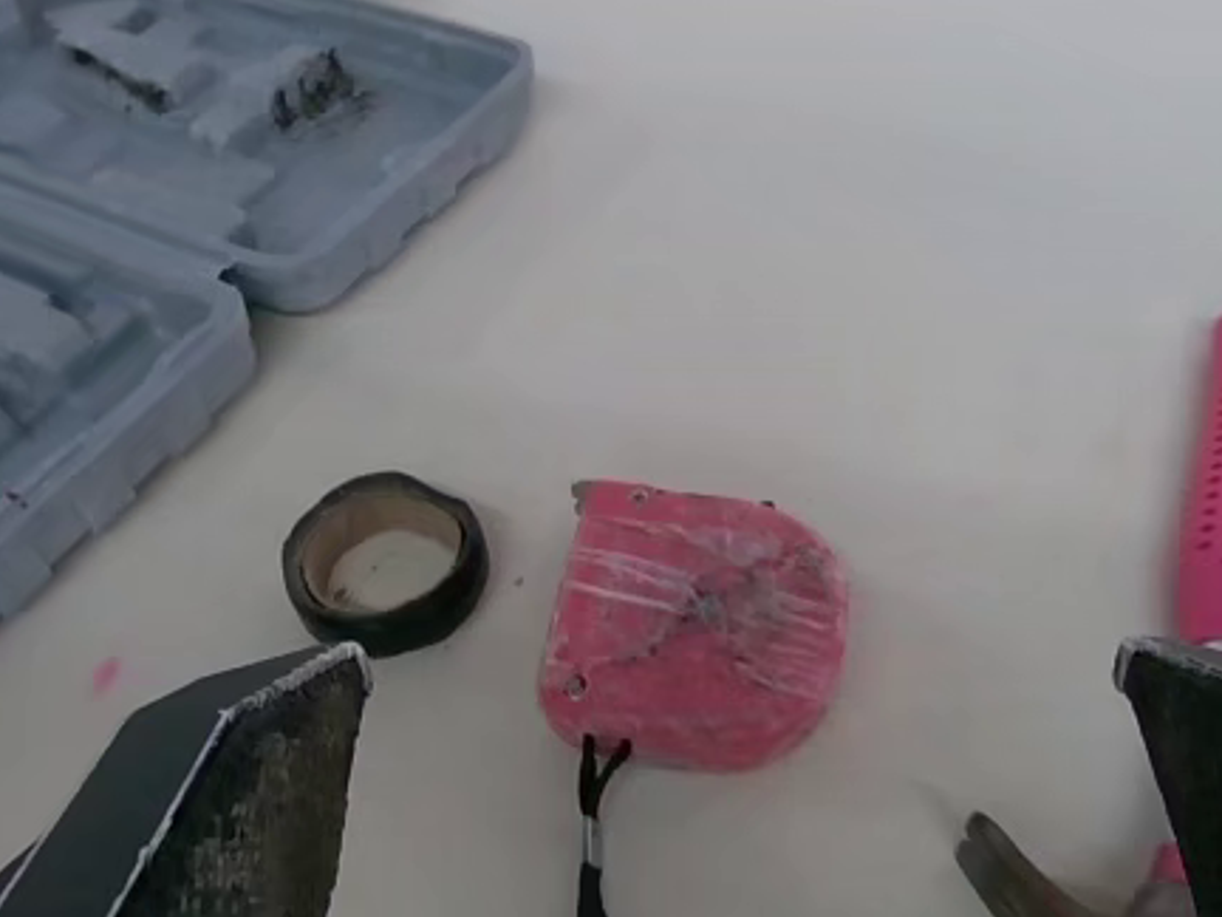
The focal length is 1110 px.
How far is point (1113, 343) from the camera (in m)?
0.273
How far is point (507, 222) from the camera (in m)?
0.322
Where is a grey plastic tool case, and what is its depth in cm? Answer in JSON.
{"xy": [18, 216], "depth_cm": 29.2}
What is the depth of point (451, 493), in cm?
25.7
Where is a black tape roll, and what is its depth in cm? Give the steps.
Position in the image: (374, 505)
Edges: (284, 564), (487, 564)
Span in the image = 487 - 284 = 203 px
Actual span: about 4.2 cm
Depth = focal length * actual span / span in the image = 1110 * 4.2 / 203 = 23.0 cm
